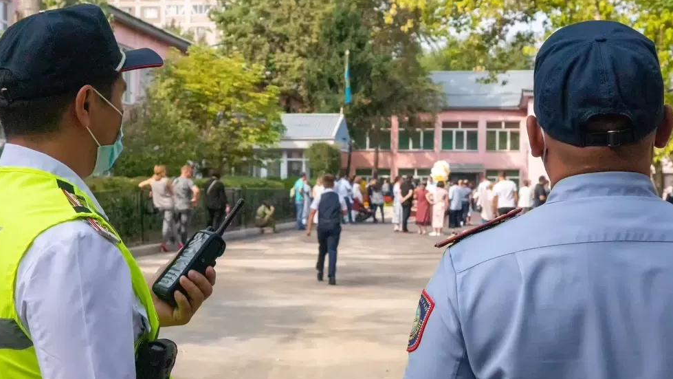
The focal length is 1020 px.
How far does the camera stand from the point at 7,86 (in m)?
2.03

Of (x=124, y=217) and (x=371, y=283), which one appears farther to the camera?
(x=124, y=217)

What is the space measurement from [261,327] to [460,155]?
208 ft

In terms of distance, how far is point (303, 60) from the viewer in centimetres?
6194

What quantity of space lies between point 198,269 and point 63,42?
25.0 inches

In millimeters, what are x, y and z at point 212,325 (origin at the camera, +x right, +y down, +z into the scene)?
(-1327, 1459, 10901)

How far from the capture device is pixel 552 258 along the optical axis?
178 cm

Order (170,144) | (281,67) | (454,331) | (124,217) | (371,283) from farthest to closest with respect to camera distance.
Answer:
(281,67)
(170,144)
(124,217)
(371,283)
(454,331)

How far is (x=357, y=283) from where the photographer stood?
1557cm

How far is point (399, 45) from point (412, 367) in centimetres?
6753

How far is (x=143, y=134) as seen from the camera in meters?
28.4

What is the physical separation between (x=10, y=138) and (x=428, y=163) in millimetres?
71917

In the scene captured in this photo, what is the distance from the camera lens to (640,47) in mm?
1848

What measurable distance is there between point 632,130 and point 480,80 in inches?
1025

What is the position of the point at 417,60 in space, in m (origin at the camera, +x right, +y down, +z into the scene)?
(5.43, -8.65, 68.51)

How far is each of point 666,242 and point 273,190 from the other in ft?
114

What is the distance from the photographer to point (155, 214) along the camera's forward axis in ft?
73.9

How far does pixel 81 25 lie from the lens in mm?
2033

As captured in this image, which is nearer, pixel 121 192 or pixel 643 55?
pixel 643 55

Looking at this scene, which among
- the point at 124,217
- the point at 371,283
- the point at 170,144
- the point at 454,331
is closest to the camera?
the point at 454,331

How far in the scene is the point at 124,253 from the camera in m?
1.95

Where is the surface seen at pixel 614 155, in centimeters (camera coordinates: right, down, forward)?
(50, -6, 186)

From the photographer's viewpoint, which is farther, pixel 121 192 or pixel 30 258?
pixel 121 192
